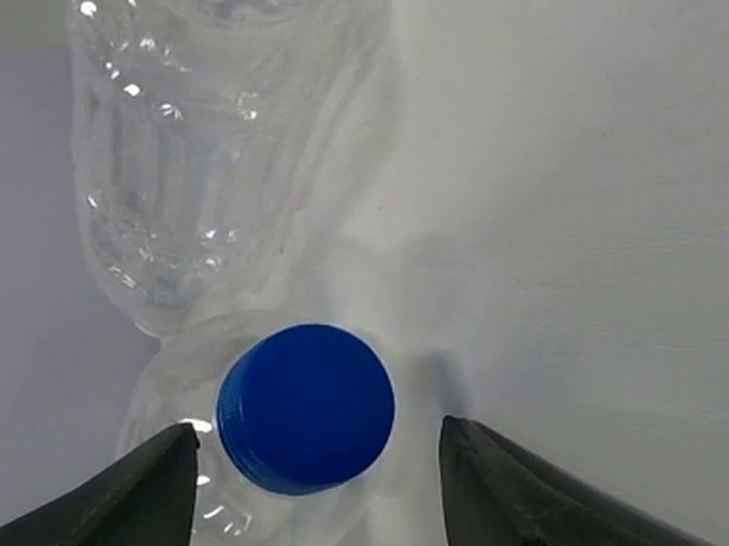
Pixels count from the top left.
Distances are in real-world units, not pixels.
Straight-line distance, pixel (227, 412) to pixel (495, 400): 47 mm.
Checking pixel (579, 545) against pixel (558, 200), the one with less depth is pixel (579, 545).
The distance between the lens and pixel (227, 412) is 134 mm.
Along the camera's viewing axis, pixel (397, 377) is 172 mm out.
